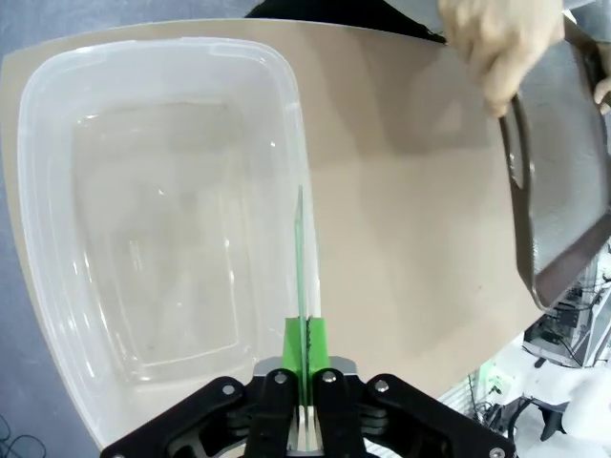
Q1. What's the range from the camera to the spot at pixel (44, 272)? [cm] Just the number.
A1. 18.5

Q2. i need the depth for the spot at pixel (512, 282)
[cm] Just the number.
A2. 61.3

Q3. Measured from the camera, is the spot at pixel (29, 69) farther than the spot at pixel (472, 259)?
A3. No.

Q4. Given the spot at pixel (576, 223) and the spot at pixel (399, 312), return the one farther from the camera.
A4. spot at pixel (399, 312)

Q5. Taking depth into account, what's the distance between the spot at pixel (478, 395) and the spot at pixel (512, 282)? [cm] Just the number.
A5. 45.0

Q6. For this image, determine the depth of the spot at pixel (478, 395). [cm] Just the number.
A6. 84.6

